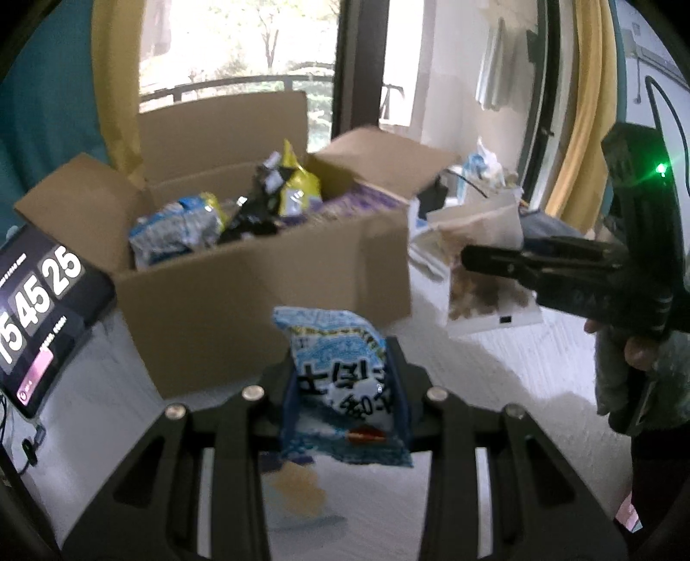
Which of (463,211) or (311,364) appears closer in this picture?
(311,364)

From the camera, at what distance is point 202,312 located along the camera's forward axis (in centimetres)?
16.9

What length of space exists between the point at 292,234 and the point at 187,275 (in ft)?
0.27

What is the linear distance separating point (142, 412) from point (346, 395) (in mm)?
225

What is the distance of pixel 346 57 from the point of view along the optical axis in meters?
0.34

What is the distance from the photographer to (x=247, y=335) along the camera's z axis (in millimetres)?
192

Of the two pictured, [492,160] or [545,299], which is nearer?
[545,299]

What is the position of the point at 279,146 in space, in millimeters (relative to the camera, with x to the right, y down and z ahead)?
(-99, -207, 367)

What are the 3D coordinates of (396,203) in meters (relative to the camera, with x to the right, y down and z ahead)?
(0.055, -0.077, 0.259)

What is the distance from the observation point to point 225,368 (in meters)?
0.19

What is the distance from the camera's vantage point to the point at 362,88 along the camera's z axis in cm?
36.7

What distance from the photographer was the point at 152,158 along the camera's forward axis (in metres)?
0.27

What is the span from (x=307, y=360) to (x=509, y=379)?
0.26 metres

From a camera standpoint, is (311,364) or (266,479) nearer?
(311,364)

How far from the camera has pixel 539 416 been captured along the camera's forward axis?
19.5 centimetres

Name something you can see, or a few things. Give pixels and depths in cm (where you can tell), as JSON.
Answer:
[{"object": "pale blue packet", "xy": [177, 228], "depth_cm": 20.0}, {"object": "cardboard box", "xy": [263, 276], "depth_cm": 18.7}, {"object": "white table", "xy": [496, 380], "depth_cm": 23.7}, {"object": "blue-and-white snack bag", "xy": [341, 384], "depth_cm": 9.5}, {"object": "tablet clock", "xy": [39, 310]}]

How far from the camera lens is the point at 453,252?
185 mm

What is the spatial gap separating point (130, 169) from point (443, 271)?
18.60 inches
